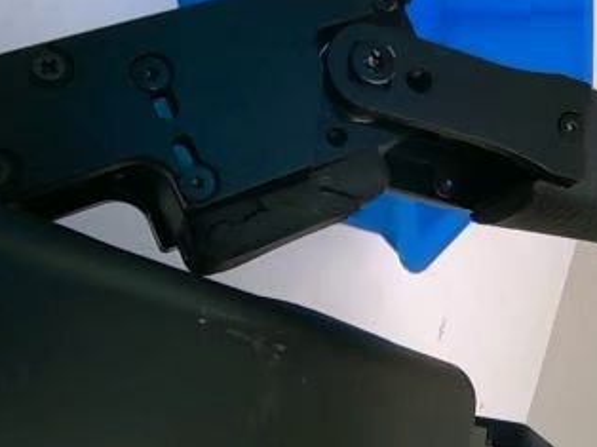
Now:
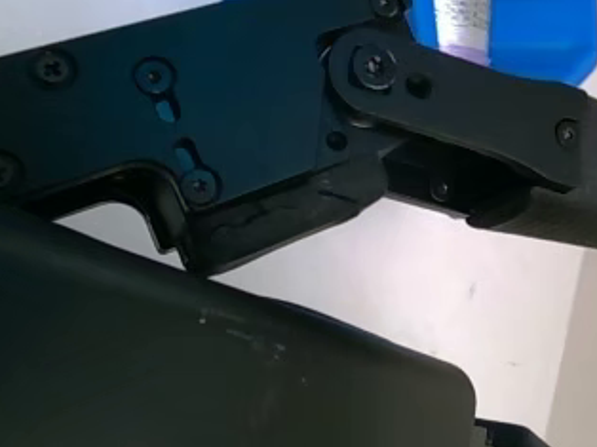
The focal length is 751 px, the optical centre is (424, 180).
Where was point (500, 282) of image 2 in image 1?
[476, 314]
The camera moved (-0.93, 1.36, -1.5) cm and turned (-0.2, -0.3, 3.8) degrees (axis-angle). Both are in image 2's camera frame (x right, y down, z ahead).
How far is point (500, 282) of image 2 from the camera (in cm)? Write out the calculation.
In image 1: (476, 314)
Lens distortion: small
With the camera's turn undone = (476, 314) rotated by (0.2, 0.3, -3.8) degrees = (489, 307)
Shift in y = 307 - 282 = 25 px
Pixels from centre = 307 - 180 = 127 px
Depth = (focal length * move down - pixels from centre * move ahead) / shift = (751 * 1.36 - 127 * (-1.5)) / 25 = (1021.36 - (-190.5)) / 25 = 1211.86 / 25 = 48.5 cm
